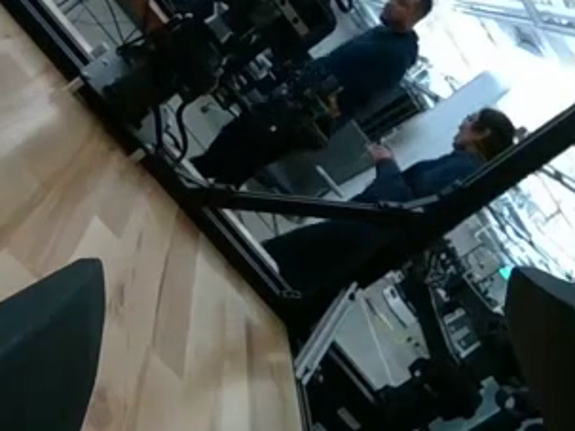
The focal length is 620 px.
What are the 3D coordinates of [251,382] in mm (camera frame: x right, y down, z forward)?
(-38, 174, 648)

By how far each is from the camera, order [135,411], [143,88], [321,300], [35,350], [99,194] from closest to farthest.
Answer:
[35,350], [135,411], [99,194], [143,88], [321,300]

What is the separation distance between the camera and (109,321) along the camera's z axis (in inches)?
18.88

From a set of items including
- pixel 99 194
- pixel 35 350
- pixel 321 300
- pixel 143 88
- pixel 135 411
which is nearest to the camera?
pixel 35 350

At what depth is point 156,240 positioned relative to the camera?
2.167ft

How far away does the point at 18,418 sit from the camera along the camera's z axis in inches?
2.93

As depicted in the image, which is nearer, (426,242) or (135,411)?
(135,411)

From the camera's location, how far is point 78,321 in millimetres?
91

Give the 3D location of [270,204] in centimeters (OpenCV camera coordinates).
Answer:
(-2.3, -1.6, 81.9)

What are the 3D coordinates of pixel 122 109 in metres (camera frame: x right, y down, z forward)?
(-0.202, -0.130, 0.741)

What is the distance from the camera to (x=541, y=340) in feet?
0.325

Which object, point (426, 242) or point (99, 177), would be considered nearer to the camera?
point (99, 177)

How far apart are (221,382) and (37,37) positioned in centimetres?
45.9

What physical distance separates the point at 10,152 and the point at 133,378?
214mm

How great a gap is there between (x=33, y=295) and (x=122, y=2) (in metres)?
1.889

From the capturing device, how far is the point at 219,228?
82.0cm

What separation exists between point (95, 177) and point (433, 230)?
1.501 ft

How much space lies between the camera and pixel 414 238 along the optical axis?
0.851 metres

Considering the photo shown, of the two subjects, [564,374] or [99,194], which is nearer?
[564,374]

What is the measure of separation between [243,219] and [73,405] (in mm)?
918

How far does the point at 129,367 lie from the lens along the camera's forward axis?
0.465m

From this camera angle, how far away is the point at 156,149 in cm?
77.2

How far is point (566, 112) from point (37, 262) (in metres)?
0.696
